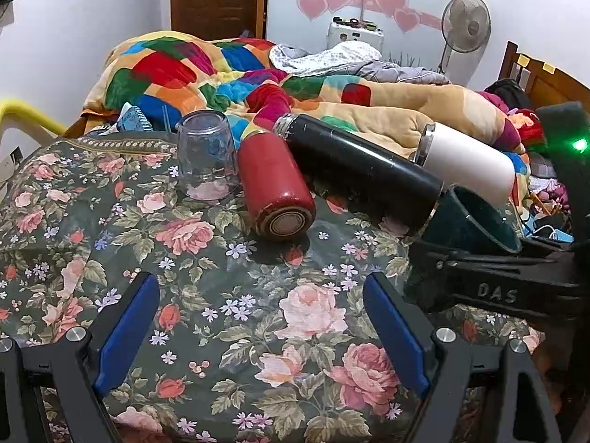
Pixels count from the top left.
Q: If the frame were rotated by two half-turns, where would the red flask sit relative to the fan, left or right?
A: Left.
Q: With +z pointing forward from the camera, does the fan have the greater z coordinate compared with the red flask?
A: Yes.
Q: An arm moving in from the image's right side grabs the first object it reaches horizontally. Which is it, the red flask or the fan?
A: The fan.
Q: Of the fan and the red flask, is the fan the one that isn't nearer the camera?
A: Yes.
